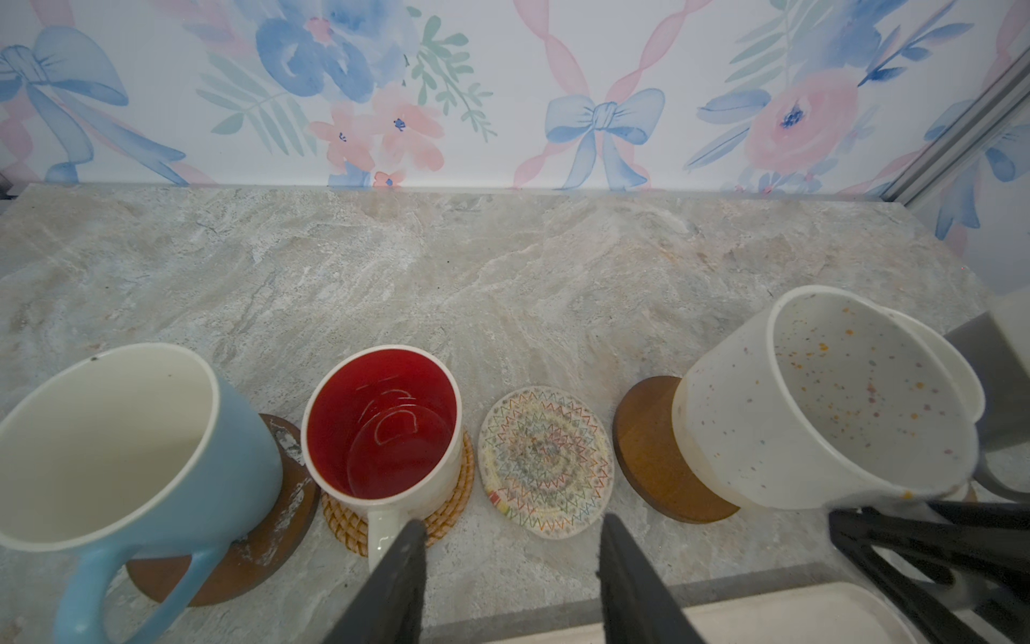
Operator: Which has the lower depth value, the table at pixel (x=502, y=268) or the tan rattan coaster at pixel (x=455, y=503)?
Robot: the tan rattan coaster
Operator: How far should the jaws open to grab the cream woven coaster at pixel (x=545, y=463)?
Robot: about 4.0in
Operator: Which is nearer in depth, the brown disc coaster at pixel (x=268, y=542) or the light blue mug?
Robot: the light blue mug
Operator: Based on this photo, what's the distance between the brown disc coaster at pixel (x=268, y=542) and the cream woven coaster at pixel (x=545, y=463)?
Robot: about 7.3in
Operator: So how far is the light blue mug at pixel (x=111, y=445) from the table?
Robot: about 12.0in
